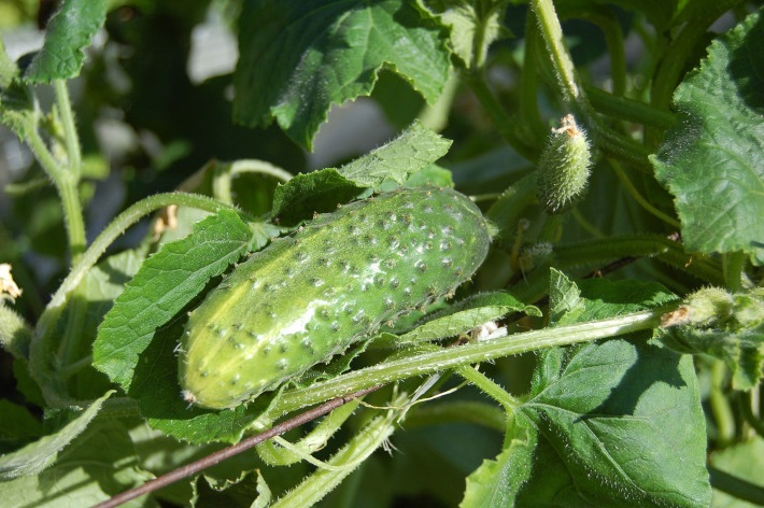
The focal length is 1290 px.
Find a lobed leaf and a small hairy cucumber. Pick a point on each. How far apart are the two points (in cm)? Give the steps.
Lobed leaf: pixel (165, 292), depth ≈ 36.5 cm
Small hairy cucumber: pixel (327, 291), depth ≈ 35.2 cm
Offset in the image plane ≈ 4.7 cm
Depth offset = 36.5 − 35.2 = 1.3 cm
Straight-line distance = √(offset in the image plane² + depth offset²) = √(4.7² + 1.3²) = 4.9 cm
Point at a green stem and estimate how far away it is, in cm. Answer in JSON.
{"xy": [468, 355], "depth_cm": 36.0}
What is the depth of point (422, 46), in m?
0.424
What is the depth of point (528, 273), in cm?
41.2
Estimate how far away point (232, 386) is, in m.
0.335
